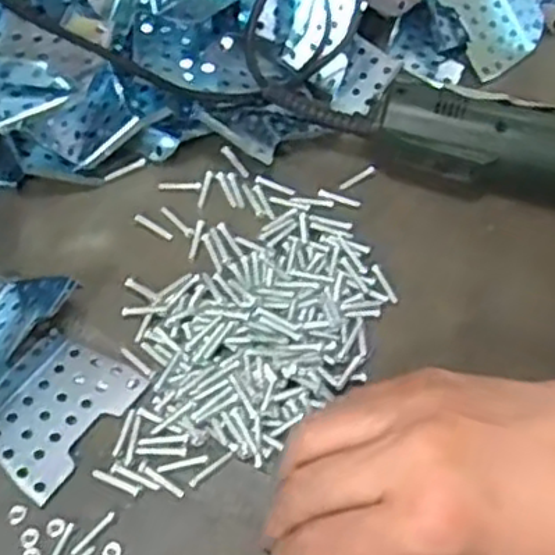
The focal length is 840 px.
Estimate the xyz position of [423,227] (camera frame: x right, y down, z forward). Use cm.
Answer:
(7.6, -2.6, 44.1)

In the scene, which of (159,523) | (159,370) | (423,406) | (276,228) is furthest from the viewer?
(276,228)

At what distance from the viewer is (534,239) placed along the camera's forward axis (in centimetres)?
43.9

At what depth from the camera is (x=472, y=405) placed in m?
0.299

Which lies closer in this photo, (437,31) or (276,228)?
(276,228)

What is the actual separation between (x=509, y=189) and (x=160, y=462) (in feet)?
0.773

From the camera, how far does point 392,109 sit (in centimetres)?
43.9

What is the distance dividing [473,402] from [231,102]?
217mm

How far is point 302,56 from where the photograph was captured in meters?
0.468

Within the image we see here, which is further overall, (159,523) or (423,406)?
(159,523)

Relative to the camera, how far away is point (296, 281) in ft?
1.339

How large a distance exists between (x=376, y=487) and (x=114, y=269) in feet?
0.612

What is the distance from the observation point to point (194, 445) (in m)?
0.363

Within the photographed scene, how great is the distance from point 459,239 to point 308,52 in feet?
0.444

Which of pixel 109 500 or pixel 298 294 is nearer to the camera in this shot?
pixel 109 500

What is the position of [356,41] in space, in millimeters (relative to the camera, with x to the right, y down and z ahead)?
(47, -139, 495)

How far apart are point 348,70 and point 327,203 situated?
0.095 metres

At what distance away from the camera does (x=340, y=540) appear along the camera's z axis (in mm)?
284

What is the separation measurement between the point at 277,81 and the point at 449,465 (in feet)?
0.875

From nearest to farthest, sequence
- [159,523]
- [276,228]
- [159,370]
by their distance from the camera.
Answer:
1. [159,523]
2. [159,370]
3. [276,228]

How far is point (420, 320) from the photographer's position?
40.8 cm

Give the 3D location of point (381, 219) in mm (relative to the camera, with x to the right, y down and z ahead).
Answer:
(54, -31, 440)

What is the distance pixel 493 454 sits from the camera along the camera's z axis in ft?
0.924
